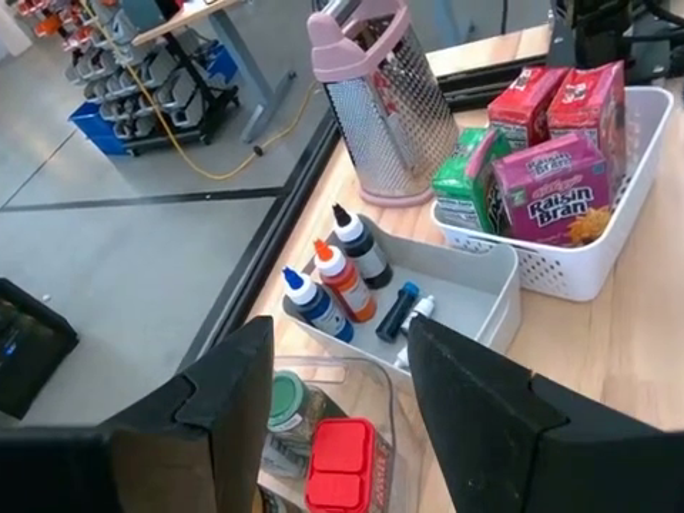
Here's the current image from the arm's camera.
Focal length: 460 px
Which is further into the scene, the surface at column 287, row 110 or the surface at column 661, row 195?
Answer:
The surface at column 287, row 110
Tell me how far into the scene the surface at column 204, row 191 sits, measured from the camera.
Answer:
Roughly 2706 millimetres
What's the camera's distance to the surface at column 70, row 156?
Answer:
Roughly 4174 millimetres
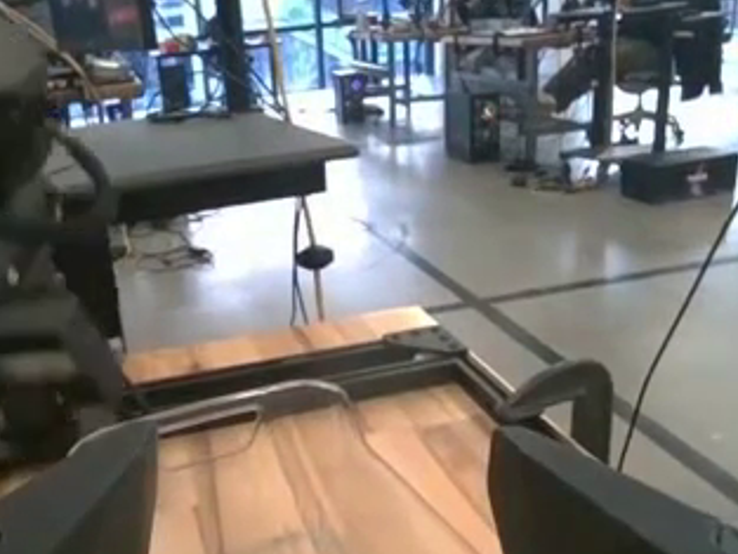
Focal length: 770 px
Which is further into the scene, the surface at column 390, row 170 or the surface at column 484, row 222?
Answer:
The surface at column 390, row 170
Tell me how far into the scene the surface at column 147, row 307 sits, measured from the camera.
Answer:
Roughly 3095 millimetres
What's the camera's distance to the surface at column 715, row 350?
Answer:
Roughly 2630 millimetres
